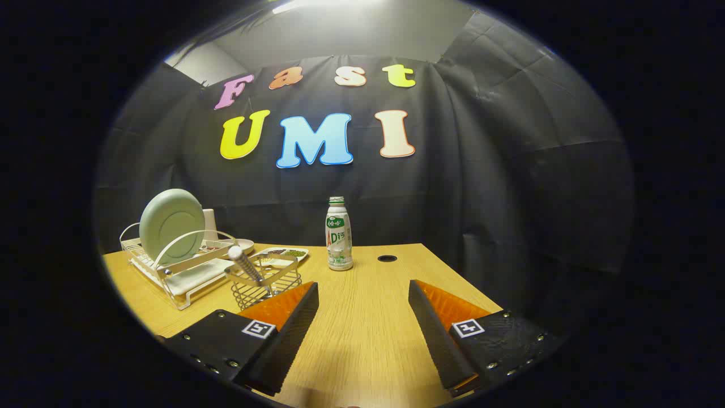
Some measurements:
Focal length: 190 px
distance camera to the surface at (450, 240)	76.5 cm
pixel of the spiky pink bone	spiky pink bone not visible
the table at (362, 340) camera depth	17.0 cm
